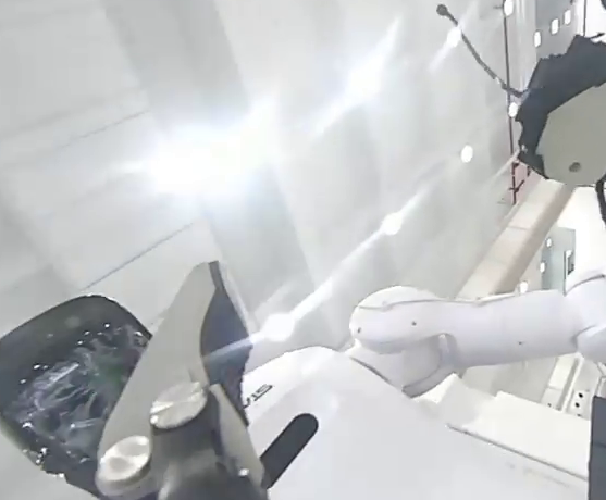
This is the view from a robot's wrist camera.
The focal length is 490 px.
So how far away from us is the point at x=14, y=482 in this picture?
3.80 m
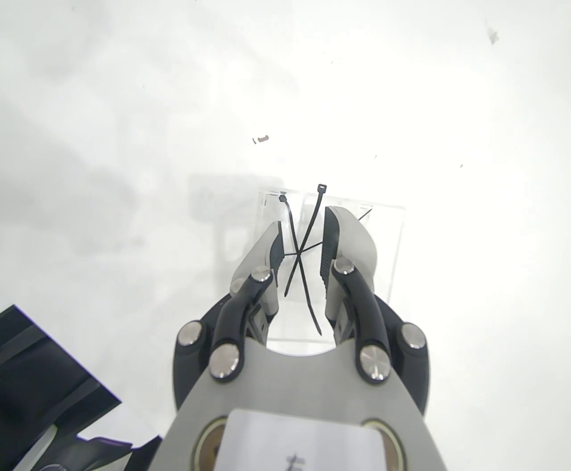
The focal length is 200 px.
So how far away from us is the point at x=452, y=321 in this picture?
0.18 m
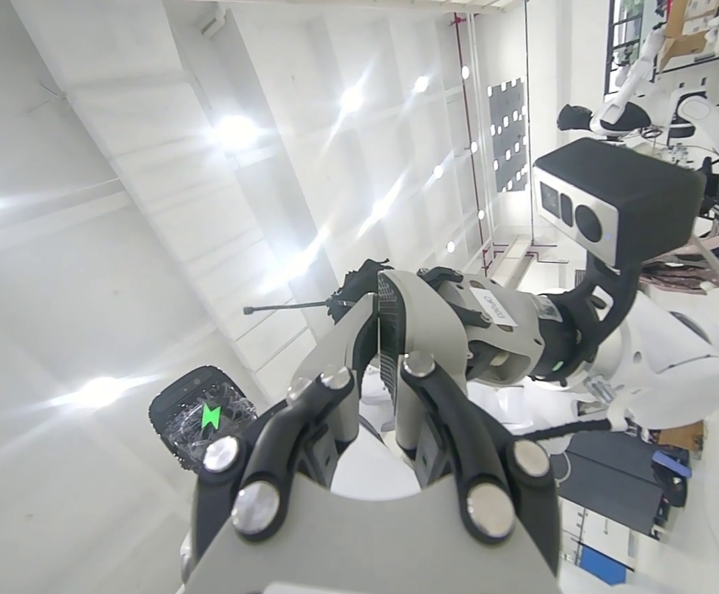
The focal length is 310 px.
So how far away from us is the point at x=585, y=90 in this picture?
4.92 m
